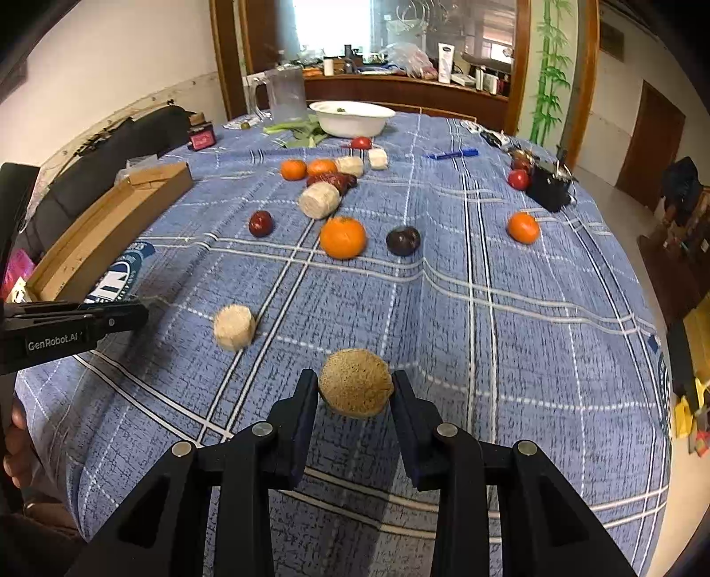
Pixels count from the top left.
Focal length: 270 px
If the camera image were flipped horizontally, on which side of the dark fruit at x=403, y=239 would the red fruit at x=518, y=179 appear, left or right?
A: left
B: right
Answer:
A
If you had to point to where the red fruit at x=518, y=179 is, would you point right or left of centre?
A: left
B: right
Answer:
B
